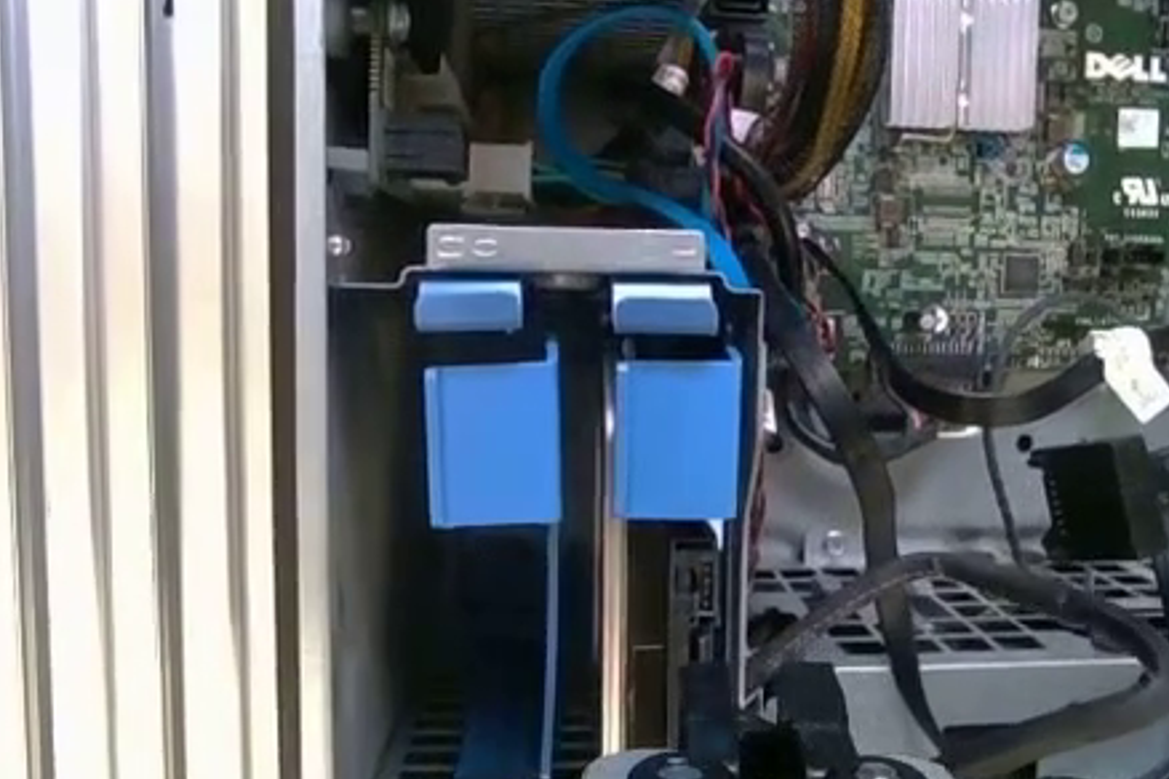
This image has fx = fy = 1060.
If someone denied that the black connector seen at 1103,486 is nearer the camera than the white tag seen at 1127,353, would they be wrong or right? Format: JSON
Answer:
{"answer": "wrong"}
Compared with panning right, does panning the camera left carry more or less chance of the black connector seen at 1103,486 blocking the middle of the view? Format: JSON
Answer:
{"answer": "less"}
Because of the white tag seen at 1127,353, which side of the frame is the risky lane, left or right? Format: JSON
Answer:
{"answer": "right"}
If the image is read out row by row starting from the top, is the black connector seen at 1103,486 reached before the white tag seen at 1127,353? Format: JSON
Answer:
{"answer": "no"}
